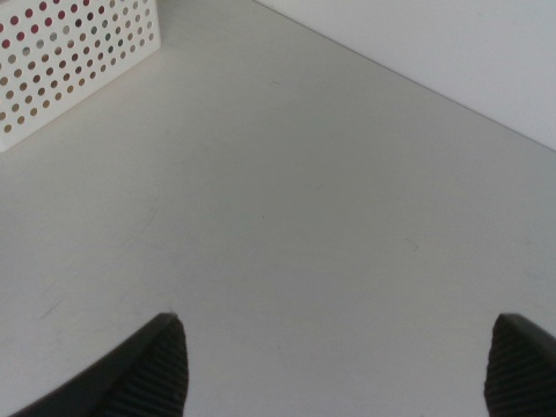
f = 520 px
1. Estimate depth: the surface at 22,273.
Its depth is about 18.3 in.
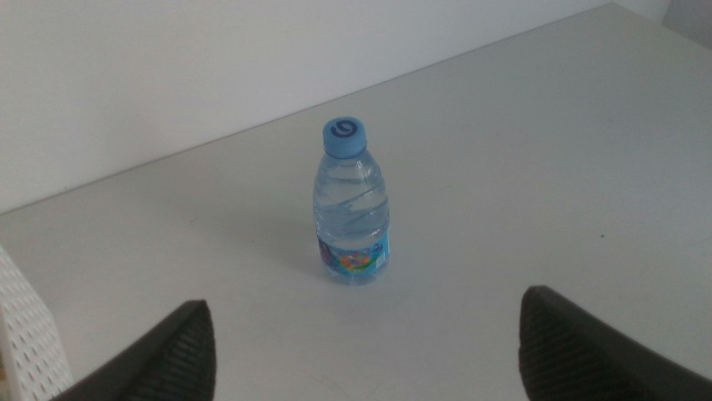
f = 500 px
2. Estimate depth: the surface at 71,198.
Its depth is about 22.7 in.
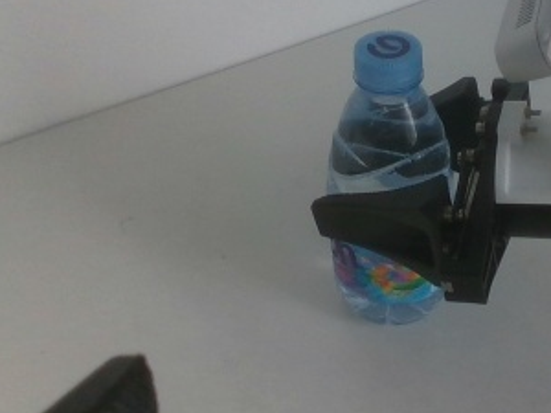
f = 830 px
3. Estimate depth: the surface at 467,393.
Its depth is about 16.8 in.
